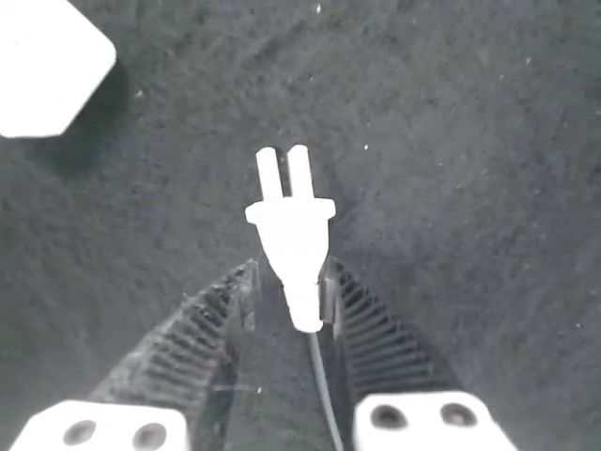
What's the z-distance of the mat at 470,141 from the camera?
Answer: 12.2cm
How far apart, point to point, are the mat at 470,141 and the white plug at 292,221?
Answer: 5.8cm
Depth estimate for the white plug at 292,221, please.
Answer: 10.4cm
Work out how far the spot at 236,25 is from the camera's viewpoint.
Answer: 11.1cm
